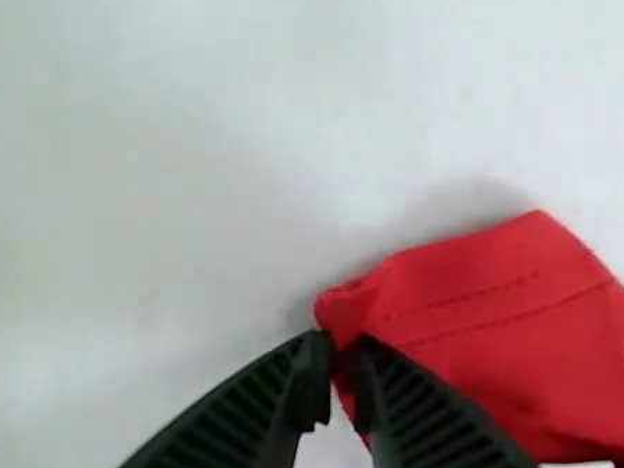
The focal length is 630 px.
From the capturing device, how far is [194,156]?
12.5 cm

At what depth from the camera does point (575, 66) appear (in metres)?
0.117

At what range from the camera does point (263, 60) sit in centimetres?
12.0

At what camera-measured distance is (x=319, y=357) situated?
0.394 feet

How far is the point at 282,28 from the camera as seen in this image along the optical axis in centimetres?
11.9

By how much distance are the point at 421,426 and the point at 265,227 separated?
5.1 centimetres

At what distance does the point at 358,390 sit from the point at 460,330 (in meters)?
0.026

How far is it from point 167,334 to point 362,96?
6.3 centimetres

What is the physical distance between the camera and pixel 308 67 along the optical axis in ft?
0.394

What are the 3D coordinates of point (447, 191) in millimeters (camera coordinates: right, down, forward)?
(27, -8, 123)

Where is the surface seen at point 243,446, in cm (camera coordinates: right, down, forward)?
(-1.1, 3.3, 9.7)

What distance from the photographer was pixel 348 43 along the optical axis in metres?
0.119

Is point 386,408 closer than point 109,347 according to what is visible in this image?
Yes

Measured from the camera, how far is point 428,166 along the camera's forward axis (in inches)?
4.82
